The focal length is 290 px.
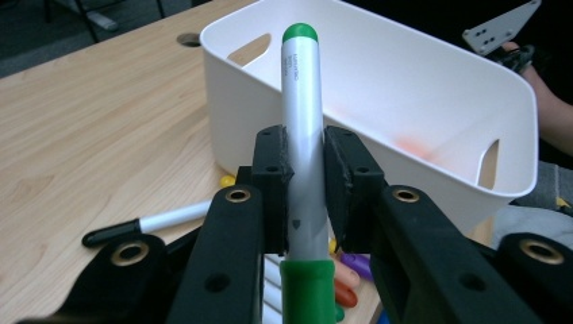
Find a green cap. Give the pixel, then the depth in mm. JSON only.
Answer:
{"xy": [306, 290], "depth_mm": 91}

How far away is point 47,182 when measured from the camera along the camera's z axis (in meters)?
0.289

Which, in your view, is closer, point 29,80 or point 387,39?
point 387,39

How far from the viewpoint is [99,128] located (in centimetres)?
34.2

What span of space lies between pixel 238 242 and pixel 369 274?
0.236 metres

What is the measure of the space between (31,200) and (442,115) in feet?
1.389

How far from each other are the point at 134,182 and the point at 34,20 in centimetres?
197.9

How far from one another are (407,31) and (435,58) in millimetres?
39

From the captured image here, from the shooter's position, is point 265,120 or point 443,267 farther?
point 265,120

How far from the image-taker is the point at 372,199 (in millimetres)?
80

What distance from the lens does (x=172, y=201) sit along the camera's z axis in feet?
0.972

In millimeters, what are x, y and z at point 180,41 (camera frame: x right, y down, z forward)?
(-178, -203, 489)

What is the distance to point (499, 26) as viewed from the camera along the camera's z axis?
0.356 m

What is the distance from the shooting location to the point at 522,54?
1.143 feet

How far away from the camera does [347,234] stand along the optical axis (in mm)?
84

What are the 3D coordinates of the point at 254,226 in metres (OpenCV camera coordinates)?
(-0.007, 0.014, 0.065)

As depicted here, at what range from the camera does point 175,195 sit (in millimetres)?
301

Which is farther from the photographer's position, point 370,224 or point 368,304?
point 368,304
